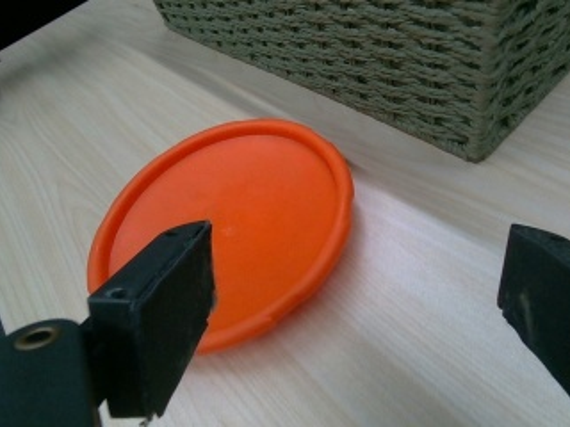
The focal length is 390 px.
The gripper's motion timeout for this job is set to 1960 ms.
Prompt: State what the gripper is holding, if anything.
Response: The gripper isn't holding anything; its jaws are open.

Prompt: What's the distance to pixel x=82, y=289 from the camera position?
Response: Approximately 24.1 centimetres

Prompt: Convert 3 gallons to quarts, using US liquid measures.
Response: 3 US gallons is equal to 12 US quarts.

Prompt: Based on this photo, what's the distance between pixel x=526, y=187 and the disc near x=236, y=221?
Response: Approximately 15.6 centimetres

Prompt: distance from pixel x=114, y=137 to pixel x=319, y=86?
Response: Approximately 17.8 centimetres

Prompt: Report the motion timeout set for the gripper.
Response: The motion timeout is set to 1960 ms.

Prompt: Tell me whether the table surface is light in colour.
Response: Yes, the table surface is light in colour.

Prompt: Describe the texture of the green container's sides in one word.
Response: Woven

